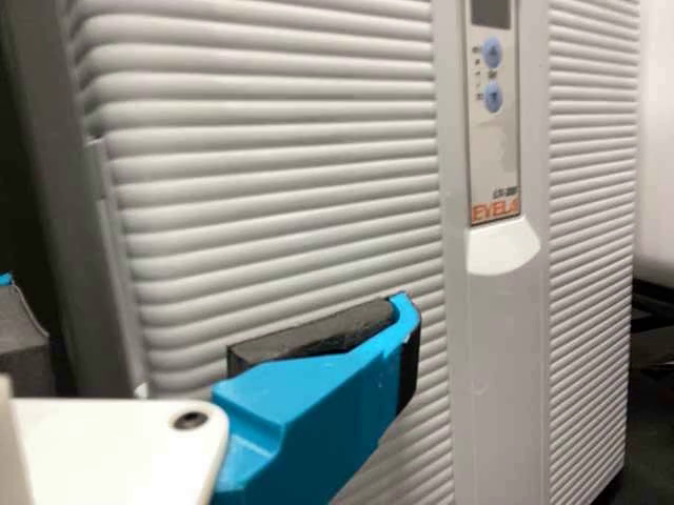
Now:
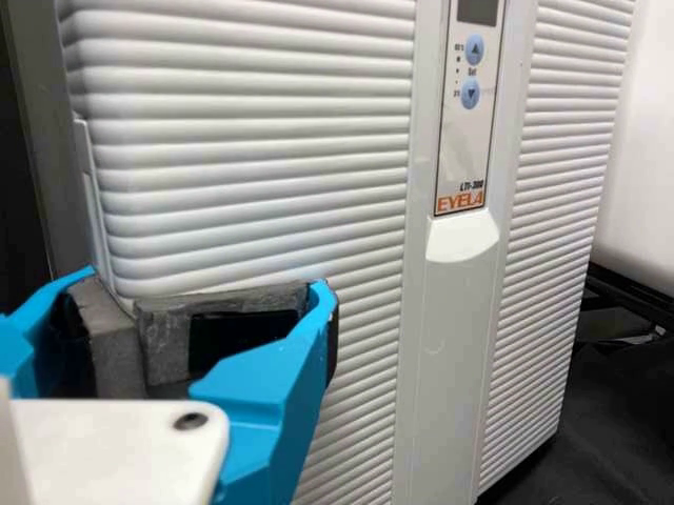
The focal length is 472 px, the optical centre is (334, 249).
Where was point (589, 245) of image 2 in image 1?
[630, 255]
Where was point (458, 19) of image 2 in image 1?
[473, 22]
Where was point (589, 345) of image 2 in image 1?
[638, 371]
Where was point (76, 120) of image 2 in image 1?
[88, 143]
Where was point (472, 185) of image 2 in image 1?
[505, 192]
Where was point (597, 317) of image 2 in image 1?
[641, 340]
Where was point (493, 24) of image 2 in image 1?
[507, 27]
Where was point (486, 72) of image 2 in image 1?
[506, 74]
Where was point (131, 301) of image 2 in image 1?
[154, 331]
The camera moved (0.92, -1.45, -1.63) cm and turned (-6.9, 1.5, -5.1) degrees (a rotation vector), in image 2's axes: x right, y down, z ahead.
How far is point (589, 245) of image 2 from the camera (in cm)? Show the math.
Match in image 1: (630, 255)
Lens distortion: small
Without the rotation = (630, 255) rotated by (6.9, -1.5, 5.1) degrees = (615, 224)
Parallax in x = 615 - 589 = 26 px
Pixels from centre = 615 - 334 = 281 px
Depth = (focal length * move right - pixels from centre * move ahead) / parallax = (472 * 0.92 - 281 * (-1.63)) / 26 = (434.24 - (-458.03)) / 26 = 892.27 / 26 = 34.3 cm
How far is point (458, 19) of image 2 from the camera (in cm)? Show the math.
Match in image 1: (473, 22)
Lens distortion: small
Without the rotation = (473, 22) rotated by (6.9, -1.5, 5.1) degrees = (492, -36)
Parallax in y = -36 - 19 = -55 px
Pixels from centre = -36 - 249 = -285 px
Depth = (focal length * move down - pixels from centre * move ahead) / parallax = (472 * (-1.45) - (-285) * (-1.63)) / (-55) = (-684.4 - 464.55) / (-55) = -1148.95 / (-55) = 20.9 cm
